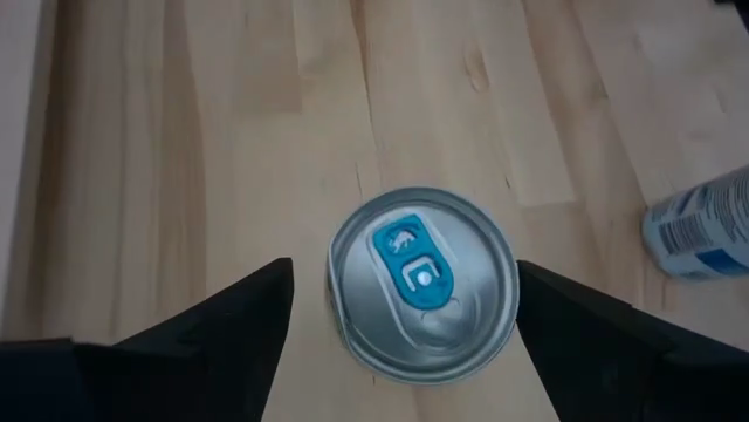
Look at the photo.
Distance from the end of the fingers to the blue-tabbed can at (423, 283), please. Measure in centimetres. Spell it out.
One centimetre
